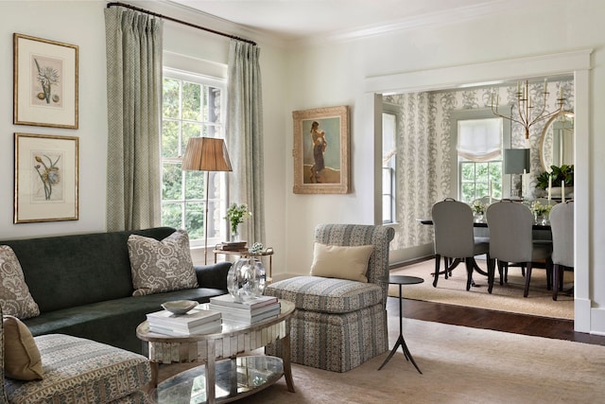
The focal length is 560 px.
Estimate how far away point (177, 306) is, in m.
2.87
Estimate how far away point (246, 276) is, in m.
3.15
